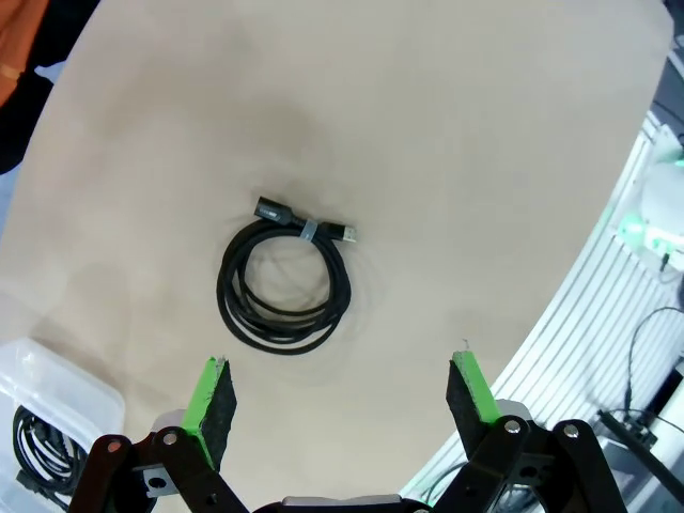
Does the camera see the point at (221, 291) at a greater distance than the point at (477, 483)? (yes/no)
yes
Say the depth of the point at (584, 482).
That's 7.0 centimetres.
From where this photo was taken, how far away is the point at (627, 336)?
The camera is 59.3 centimetres from the point at (627, 336).
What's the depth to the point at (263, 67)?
32.3 centimetres from the camera.
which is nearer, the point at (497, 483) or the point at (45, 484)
The point at (497, 483).
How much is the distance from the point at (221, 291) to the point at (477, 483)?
~29.4 centimetres
